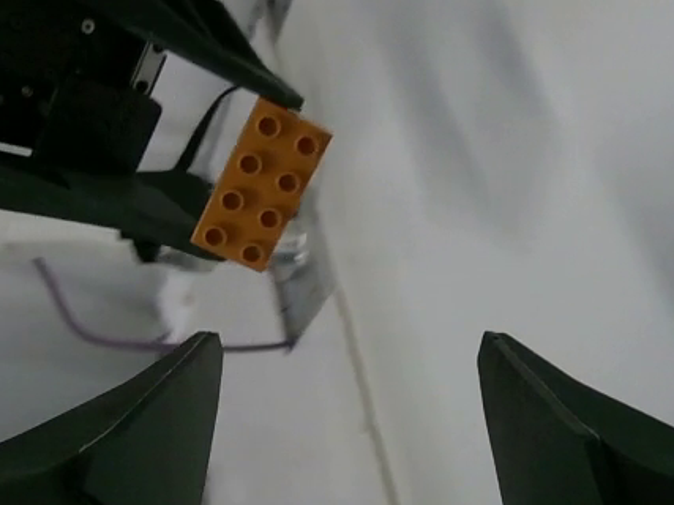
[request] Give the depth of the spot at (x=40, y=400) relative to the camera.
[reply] 1.598 metres.
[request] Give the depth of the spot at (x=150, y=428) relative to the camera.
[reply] 0.096 metres.
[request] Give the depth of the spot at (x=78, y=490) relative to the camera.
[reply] 0.071 metres.
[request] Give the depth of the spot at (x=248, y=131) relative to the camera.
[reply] 0.240 metres.
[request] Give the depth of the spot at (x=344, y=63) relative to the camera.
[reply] 0.561 metres.
